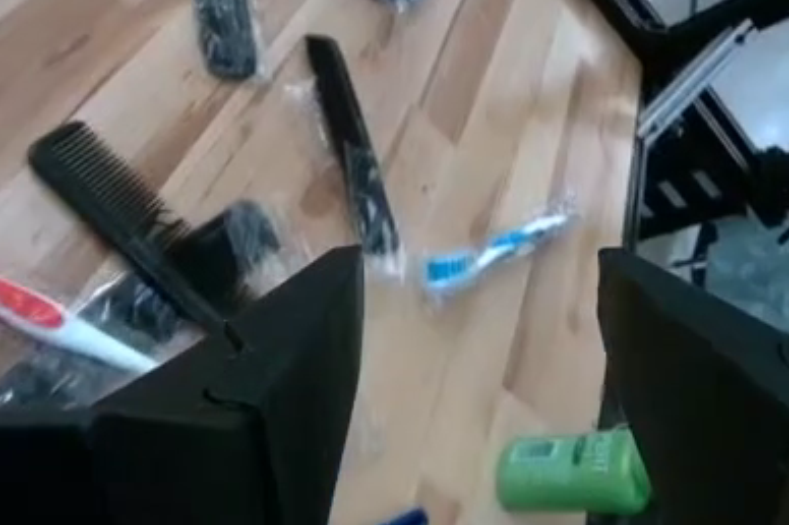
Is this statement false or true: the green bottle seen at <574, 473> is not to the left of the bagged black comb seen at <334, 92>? True
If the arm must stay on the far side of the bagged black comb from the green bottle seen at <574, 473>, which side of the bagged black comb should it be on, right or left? Left
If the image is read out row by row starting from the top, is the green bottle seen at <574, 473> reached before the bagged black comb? No
